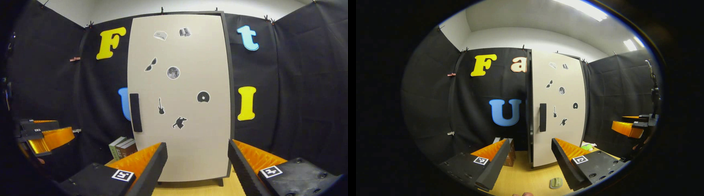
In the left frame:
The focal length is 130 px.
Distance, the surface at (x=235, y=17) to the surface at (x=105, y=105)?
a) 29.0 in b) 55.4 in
b)
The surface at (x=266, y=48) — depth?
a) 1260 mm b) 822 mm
b)
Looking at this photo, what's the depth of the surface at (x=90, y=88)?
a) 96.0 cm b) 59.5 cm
a)
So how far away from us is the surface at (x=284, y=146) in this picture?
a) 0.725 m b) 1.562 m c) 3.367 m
a)
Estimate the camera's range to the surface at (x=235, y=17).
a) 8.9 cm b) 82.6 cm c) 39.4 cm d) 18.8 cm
b)
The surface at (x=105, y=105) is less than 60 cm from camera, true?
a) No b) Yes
a)
